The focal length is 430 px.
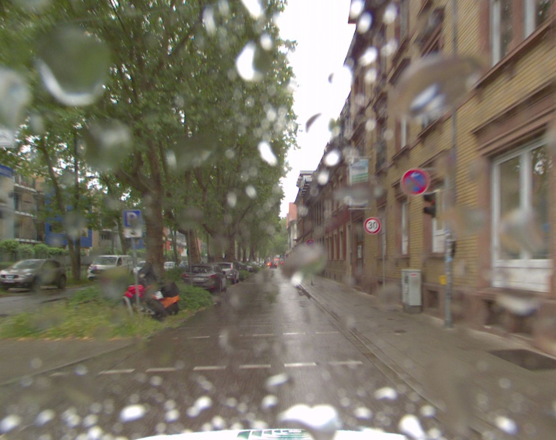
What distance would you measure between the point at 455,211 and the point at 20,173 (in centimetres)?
895

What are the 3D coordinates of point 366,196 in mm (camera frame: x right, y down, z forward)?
(3765, -907, 18858)

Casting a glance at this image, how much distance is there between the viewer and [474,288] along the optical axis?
8948mm

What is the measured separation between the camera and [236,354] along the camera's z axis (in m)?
7.42

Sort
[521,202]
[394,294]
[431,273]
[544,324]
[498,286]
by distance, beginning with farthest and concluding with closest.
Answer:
[394,294], [431,273], [521,202], [498,286], [544,324]

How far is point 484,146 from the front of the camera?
876 cm

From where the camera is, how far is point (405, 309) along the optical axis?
12.3 metres

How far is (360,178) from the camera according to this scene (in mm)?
18941

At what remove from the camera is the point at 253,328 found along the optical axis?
409 inches

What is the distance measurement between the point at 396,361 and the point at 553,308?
7.76 ft

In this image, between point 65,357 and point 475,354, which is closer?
point 475,354

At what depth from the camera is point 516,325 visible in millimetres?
7503

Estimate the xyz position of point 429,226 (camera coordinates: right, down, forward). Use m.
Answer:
(4.15, 0.21, 12.12)

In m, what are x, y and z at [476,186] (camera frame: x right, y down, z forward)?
(4.03, -0.64, 9.07)

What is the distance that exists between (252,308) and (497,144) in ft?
30.5

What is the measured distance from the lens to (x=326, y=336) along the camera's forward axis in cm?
914

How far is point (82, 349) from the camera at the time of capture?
817cm

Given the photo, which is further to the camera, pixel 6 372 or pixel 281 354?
pixel 281 354

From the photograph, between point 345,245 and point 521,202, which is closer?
point 521,202

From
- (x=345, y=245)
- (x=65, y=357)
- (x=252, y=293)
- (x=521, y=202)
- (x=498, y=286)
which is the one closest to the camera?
(x=65, y=357)

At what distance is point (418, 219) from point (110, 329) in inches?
349

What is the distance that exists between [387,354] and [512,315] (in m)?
2.31

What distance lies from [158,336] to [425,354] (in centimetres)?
593
